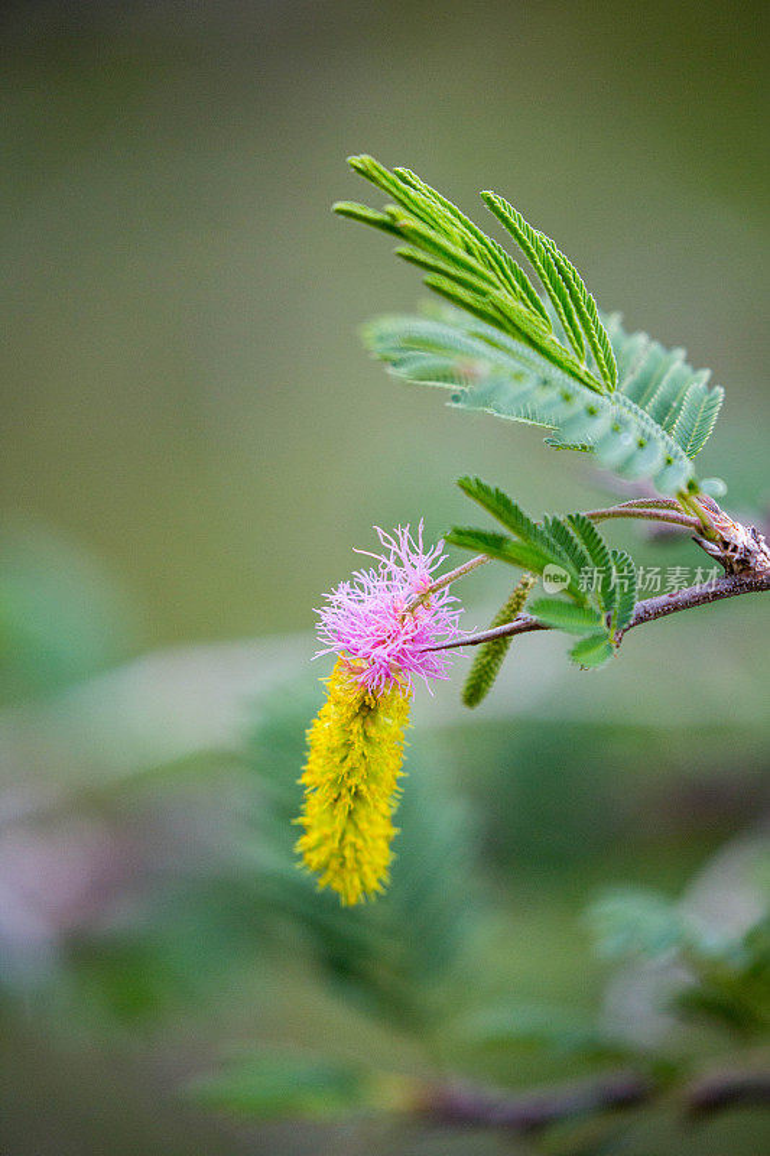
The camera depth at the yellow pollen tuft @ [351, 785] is 157 millimetres.
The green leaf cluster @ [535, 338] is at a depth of 153 millimetres.
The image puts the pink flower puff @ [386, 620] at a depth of 164 millimetres.
